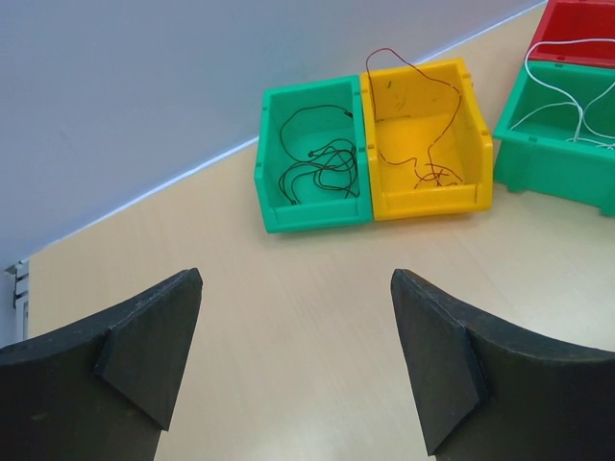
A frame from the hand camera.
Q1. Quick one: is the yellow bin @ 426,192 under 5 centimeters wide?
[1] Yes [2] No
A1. 2

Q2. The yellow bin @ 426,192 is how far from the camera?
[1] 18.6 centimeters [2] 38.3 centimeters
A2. 2

